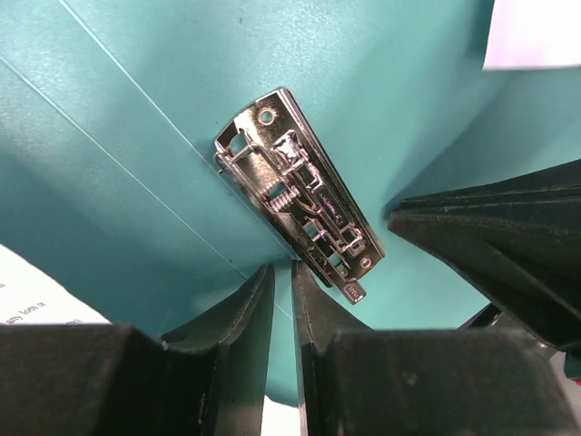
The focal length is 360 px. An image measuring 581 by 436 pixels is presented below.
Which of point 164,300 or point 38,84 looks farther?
point 164,300

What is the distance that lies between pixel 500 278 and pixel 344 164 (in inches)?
3.00

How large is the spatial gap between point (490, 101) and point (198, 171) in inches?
4.97

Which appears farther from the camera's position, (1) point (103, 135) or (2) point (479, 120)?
(2) point (479, 120)

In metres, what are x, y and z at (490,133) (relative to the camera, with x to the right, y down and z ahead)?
(0.090, -0.041, 0.160)

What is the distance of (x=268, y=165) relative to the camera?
0.410 ft

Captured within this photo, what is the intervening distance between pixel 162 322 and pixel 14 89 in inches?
3.70

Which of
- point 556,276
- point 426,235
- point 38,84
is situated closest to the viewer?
point 38,84

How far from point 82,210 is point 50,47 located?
4.6cm

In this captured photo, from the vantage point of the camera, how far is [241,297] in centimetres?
10.1

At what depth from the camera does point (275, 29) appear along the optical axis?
10.7 centimetres

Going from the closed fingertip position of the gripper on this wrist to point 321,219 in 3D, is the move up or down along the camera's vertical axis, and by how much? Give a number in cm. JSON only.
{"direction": "up", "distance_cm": 2.0}

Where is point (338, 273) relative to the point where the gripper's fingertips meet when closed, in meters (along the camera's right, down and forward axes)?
(0.027, 0.004, 0.010)

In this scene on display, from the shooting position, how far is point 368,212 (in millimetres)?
157

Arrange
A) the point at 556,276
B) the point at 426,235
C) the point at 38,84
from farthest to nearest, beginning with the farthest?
1. the point at 426,235
2. the point at 556,276
3. the point at 38,84

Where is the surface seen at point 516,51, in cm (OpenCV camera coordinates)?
(8.7, -6.6, 13.6)

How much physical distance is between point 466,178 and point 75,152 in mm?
161

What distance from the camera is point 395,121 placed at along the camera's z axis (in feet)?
0.456

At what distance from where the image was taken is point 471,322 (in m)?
0.251

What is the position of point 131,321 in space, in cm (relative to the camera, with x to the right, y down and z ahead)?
(-6.3, 3.9, 13.8)

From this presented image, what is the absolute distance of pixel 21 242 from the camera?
0.359ft

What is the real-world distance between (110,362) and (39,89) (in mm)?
92

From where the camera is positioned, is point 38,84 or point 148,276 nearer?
point 38,84

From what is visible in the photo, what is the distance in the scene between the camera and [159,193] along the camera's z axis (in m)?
0.118

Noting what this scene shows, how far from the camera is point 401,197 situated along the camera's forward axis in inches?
6.30

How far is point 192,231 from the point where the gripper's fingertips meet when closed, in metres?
0.039

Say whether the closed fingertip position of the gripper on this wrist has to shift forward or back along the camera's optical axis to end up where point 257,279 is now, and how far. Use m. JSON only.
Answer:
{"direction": "back", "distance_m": 0.025}
